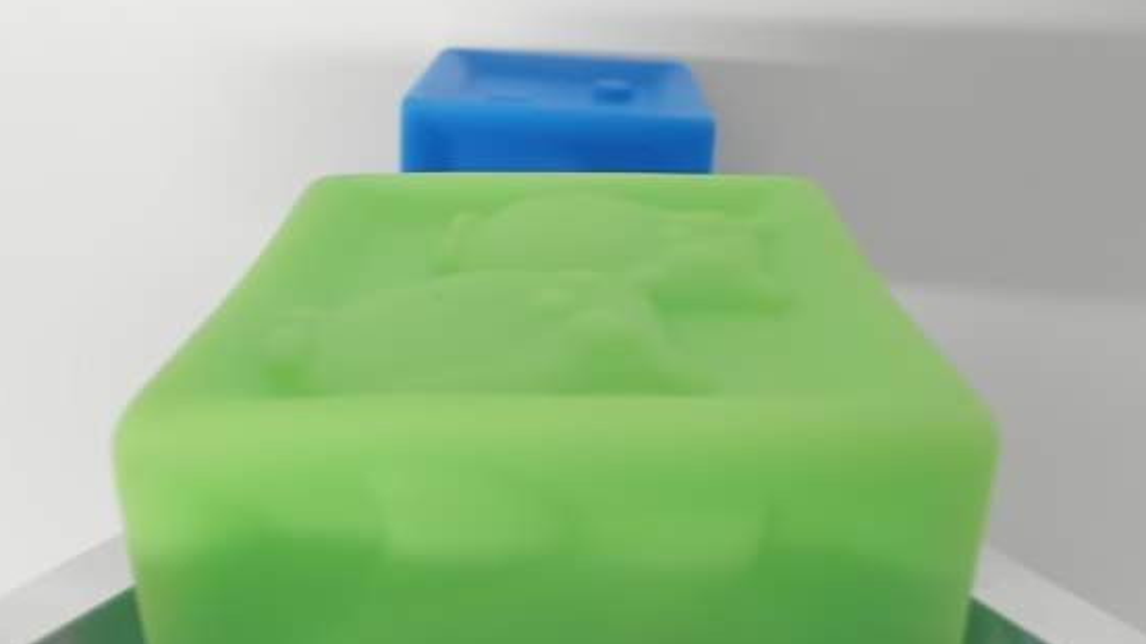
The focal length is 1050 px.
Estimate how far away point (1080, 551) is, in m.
0.26
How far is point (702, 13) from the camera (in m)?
0.22
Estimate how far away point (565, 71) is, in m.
0.22
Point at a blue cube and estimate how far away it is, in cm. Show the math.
Pixel: (486, 111)
Edge pixels: (403, 111), (708, 111)
Size in pixels = 708 - 403 = 305 px
True size ≈ 5.3 cm
Distance = focal length · true size / size in pixels = 1050 · 5.3 / 305 = 18.2 cm
